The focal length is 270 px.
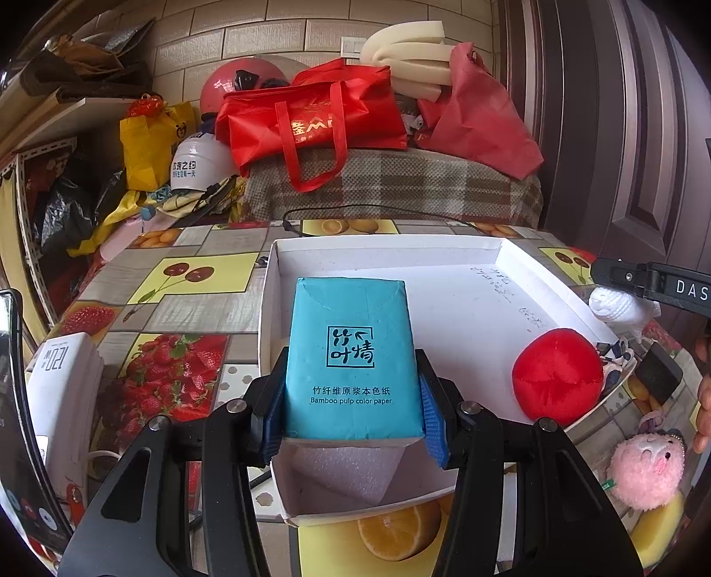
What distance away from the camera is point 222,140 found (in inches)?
20.98

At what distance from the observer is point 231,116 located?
44.1 cm

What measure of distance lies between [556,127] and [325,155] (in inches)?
24.63

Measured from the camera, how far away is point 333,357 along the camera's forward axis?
0.095 metres

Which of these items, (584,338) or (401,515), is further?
(584,338)

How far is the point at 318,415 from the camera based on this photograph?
0.271ft

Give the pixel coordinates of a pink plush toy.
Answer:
(647, 471)

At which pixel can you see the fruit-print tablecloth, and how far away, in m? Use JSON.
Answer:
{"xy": [178, 311], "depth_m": 0.241}

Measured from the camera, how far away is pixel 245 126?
449 mm

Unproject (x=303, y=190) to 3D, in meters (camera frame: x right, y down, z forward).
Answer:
(-0.100, -0.204, 0.527)

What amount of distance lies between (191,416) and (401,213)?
1.802 feet

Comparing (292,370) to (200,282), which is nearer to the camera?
(292,370)

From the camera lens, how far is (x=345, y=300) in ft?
0.362

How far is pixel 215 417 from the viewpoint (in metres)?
0.067

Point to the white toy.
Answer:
(620,306)

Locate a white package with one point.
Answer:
(62, 386)

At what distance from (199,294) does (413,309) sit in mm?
225

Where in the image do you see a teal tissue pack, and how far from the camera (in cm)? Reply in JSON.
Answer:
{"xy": [351, 351], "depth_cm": 9.7}

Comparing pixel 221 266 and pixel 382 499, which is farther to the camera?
pixel 221 266

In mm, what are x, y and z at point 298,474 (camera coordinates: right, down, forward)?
(-29, 101, 124)

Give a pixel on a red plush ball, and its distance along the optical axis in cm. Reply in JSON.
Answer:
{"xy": [558, 377], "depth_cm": 12.8}

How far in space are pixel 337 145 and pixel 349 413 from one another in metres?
0.480

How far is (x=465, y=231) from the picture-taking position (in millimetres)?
457
